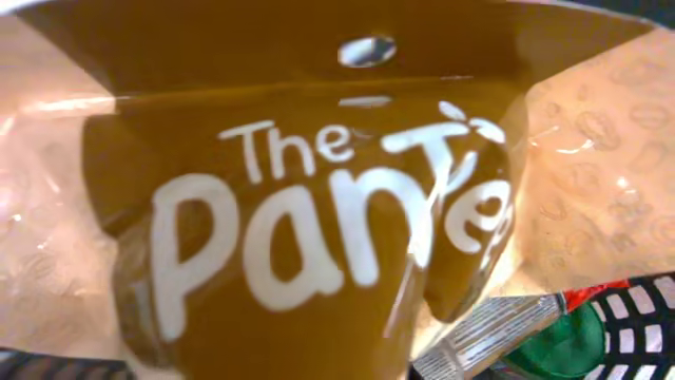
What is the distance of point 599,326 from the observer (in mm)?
242

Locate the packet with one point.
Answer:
(316, 211)

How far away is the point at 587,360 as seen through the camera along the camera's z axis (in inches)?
9.21

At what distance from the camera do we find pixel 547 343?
237 millimetres

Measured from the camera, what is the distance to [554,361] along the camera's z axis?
9.20 inches

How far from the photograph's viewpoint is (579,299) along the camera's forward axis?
232 mm

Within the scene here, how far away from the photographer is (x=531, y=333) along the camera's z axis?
0.22 meters

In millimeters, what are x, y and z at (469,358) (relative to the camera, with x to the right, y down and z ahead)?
(84, 107, 218)

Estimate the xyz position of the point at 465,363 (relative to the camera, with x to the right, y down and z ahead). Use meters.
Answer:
(0.081, 0.110, 0.217)

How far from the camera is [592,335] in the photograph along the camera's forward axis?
0.24 meters

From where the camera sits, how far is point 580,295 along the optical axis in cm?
23.1

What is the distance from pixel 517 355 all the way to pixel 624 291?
10.8cm
